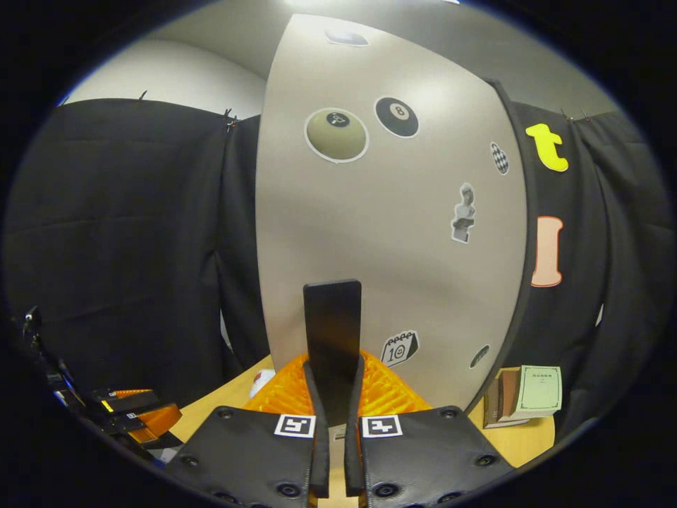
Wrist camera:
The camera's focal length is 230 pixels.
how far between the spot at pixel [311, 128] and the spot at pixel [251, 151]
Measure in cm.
About 99.2 cm.

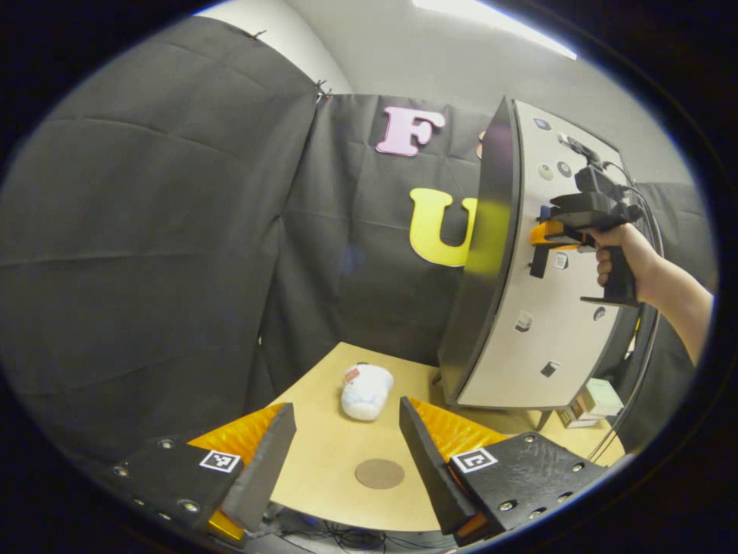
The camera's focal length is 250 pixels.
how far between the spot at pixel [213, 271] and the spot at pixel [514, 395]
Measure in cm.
About 98.7 cm.

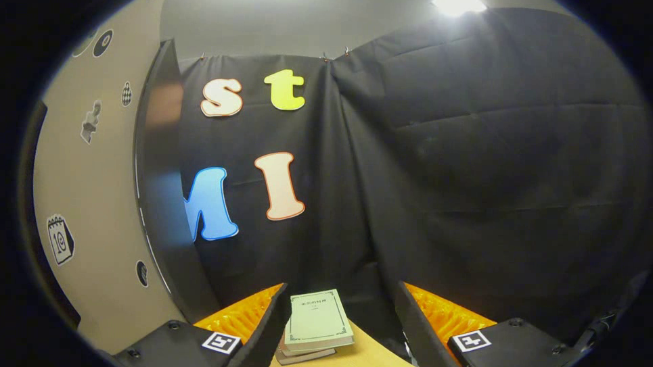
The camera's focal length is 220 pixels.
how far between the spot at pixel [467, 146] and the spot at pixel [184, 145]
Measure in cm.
About 101.5 cm.

